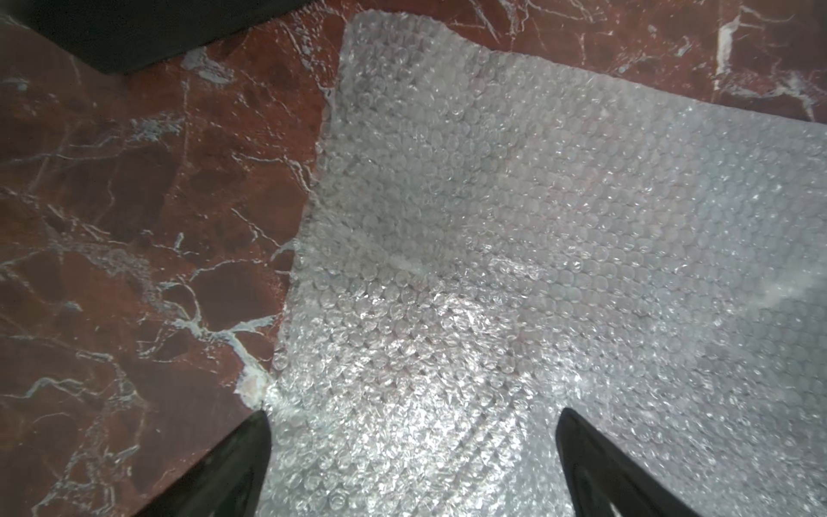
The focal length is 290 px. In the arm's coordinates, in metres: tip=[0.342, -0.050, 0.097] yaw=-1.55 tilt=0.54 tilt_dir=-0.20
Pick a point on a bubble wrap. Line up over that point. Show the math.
Bubble wrap: pixel (492, 223)
Spot straight below the gripper: (394, 354)
Offset right in the image ~ 0.062 m
Offset up in the image ~ 0.076 m
Image right, in the arm's axes = (cos(yaw), sin(yaw)) = (cos(-1.55), sin(-1.55)) = (0.021, -1.000)
Image up, in the arm's axes = (-sin(yaw), cos(yaw)) = (1.000, 0.021)
Move = offset right * image right + offset up * image up = 0.062 * (0.021, -1.000) + 0.076 * (1.000, 0.021) = (0.077, -0.060) m
Goal = tip + move = (0.342, -0.050) + (0.077, -0.060) = (0.419, -0.110) m
Distance to move = sqrt(0.077**2 + (-0.060)**2) = 0.098 m
Lined up before moving (within 0.02 m)? 0.098 >= 0.02, so no
